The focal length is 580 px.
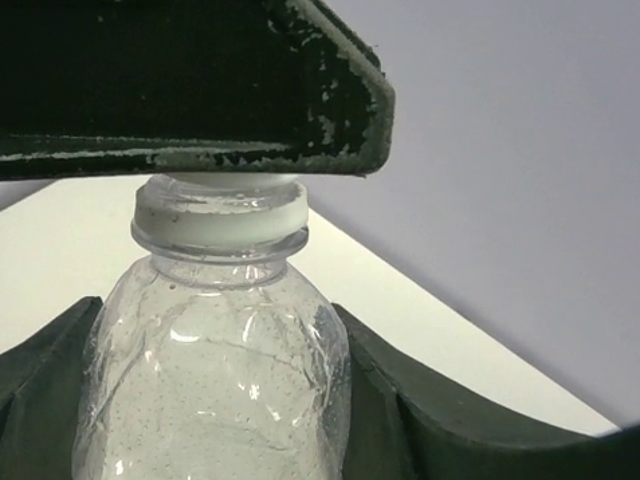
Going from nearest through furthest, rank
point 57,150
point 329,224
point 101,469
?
1. point 57,150
2. point 101,469
3. point 329,224

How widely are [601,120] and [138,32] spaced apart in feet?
2.150

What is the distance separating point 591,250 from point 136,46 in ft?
2.401

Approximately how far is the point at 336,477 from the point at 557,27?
24.11 inches

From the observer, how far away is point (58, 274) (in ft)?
2.267

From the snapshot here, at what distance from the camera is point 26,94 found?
2.84 inches

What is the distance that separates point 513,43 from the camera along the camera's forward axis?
25.44 inches

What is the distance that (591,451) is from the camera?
4.7 cm

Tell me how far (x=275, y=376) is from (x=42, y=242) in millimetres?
710

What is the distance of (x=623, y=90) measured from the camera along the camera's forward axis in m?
0.619

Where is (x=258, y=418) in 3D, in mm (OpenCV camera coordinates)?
(-11, 30, 97)

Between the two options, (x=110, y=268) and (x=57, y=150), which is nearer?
(x=57, y=150)

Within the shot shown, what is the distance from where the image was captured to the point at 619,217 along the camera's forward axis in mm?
689

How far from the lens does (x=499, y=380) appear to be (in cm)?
80.6

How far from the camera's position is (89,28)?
0.228 feet

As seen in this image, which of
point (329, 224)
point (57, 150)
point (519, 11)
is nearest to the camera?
point (57, 150)

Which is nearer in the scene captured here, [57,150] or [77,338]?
[57,150]

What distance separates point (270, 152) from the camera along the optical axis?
3.12 inches

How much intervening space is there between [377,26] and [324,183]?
0.253 metres

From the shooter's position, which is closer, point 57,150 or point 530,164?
point 57,150

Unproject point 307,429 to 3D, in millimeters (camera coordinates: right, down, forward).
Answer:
(-2, 32, 101)

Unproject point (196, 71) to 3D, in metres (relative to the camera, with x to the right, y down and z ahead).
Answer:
(-0.016, -0.022, 0.073)

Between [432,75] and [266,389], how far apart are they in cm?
66.3
